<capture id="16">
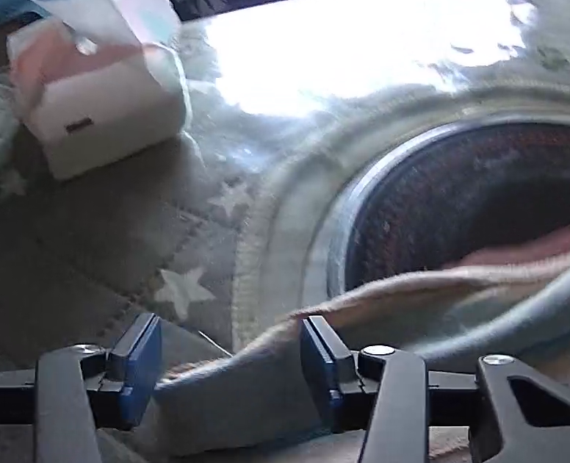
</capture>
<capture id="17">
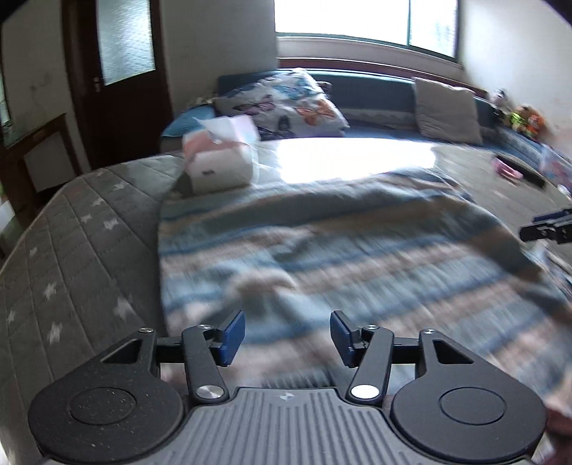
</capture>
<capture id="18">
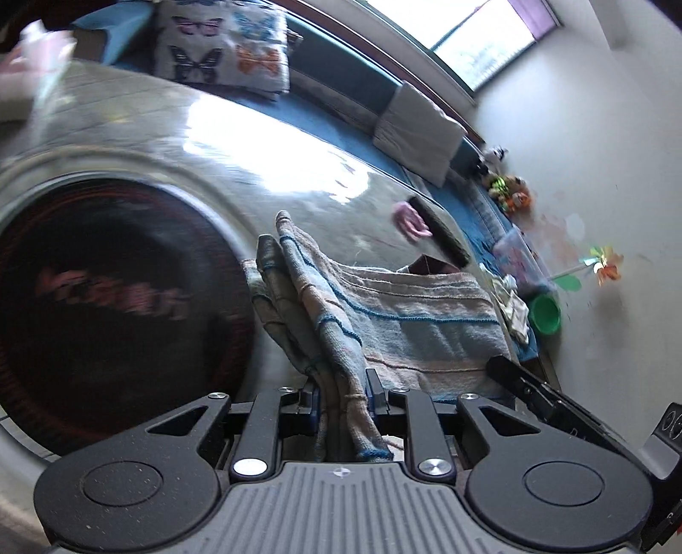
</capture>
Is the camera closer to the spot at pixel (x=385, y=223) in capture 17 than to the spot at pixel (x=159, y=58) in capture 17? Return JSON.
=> {"result": true}
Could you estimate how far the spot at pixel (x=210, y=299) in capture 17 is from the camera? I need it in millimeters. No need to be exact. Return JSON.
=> {"result_mm": 209}
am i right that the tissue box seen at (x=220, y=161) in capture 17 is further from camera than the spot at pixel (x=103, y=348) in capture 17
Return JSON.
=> {"result": true}
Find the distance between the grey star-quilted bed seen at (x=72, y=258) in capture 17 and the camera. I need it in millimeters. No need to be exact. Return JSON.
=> {"result_mm": 250}
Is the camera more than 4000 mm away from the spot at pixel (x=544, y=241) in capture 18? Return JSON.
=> {"result": false}
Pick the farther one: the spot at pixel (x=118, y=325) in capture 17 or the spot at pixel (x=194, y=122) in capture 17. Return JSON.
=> {"result": "spot at pixel (x=194, y=122) in capture 17"}
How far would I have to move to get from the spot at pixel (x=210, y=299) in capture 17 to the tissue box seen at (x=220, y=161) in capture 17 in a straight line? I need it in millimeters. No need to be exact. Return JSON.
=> {"result_mm": 187}
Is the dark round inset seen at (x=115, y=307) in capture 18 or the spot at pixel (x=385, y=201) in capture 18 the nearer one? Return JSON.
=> {"result": "dark round inset seen at (x=115, y=307) in capture 18"}
